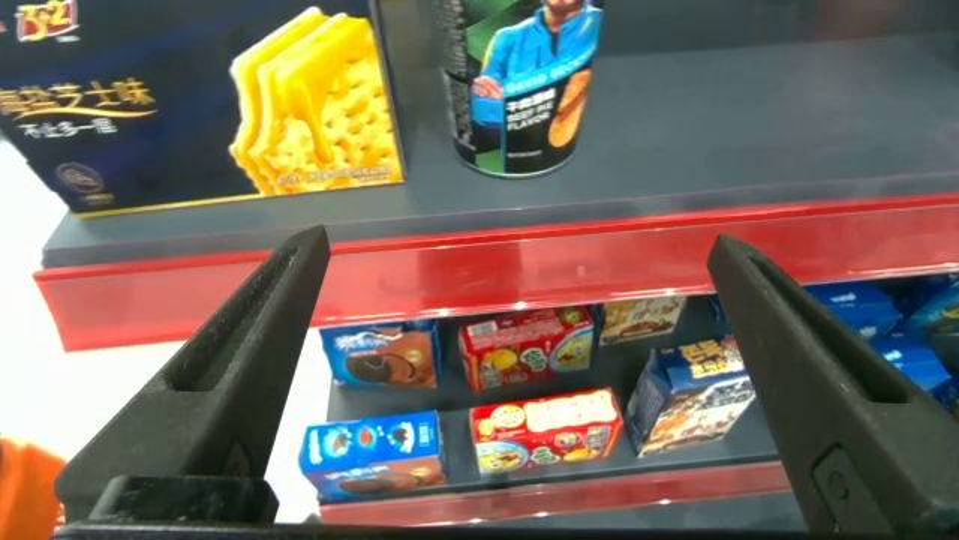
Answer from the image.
Could you estimate the x, y, z coordinates of the red shelf lip relative to the camera? I'd like them in centimeters, and the axes are x right, y down, z forward.
(4.4, -0.6, 22.6)

